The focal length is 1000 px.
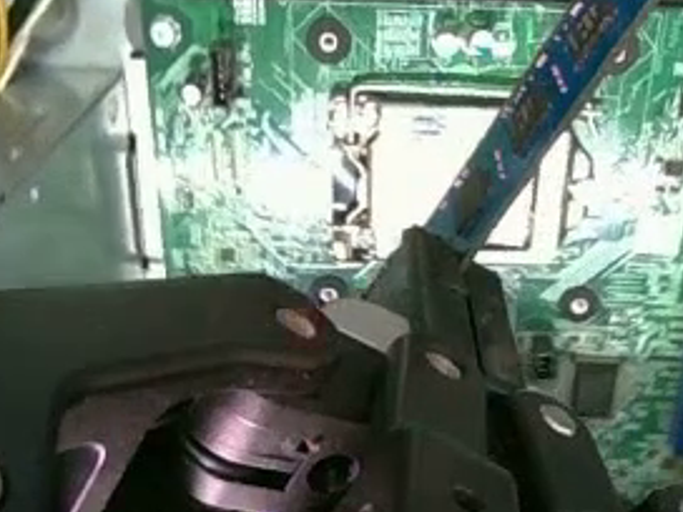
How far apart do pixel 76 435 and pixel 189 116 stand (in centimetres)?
19.9

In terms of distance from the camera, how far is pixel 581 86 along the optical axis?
0.168m

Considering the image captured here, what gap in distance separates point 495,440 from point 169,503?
0.138 feet

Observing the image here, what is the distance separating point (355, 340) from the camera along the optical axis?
0.436 ft

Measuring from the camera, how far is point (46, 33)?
0.287 meters

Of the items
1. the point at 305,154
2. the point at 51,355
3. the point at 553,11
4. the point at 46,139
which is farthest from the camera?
the point at 305,154

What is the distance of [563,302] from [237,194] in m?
0.102

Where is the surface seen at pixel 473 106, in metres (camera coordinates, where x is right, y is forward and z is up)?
(0.035, 0.270, 0.039)

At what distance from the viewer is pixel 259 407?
11.0 centimetres

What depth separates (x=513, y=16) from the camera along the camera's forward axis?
0.263 metres

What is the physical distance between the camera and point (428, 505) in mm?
89

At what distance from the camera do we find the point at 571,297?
296 millimetres

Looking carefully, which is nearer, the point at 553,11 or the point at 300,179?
the point at 553,11

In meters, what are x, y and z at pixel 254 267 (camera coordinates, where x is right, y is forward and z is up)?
(-0.026, 0.303, -0.004)

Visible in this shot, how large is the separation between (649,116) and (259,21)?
10.7 cm

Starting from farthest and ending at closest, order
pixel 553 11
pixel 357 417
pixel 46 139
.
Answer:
pixel 553 11, pixel 46 139, pixel 357 417

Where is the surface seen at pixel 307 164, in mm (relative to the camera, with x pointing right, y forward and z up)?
(-9, 286, 25)

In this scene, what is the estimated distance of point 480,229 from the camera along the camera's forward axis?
174mm

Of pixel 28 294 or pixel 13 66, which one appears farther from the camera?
pixel 13 66

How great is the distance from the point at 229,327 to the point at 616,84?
0.618ft

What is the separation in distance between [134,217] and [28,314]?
0.210 m

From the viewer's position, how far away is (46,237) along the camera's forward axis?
0.231 meters

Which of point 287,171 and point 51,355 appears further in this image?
point 287,171
